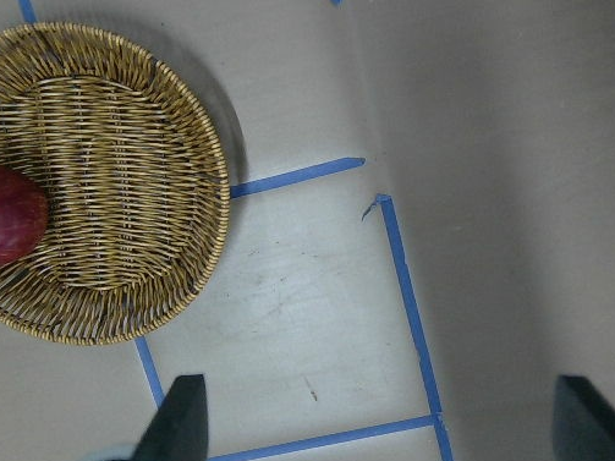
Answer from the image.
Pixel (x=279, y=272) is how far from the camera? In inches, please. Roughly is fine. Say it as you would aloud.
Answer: nineteen inches
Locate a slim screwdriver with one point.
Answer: not in the image
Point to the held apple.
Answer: held apple not visible
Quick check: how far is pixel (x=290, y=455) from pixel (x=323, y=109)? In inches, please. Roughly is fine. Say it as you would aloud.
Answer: twelve inches
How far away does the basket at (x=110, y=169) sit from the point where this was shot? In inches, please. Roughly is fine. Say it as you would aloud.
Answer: nineteen inches
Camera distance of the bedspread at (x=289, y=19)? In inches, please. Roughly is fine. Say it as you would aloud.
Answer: not in this picture
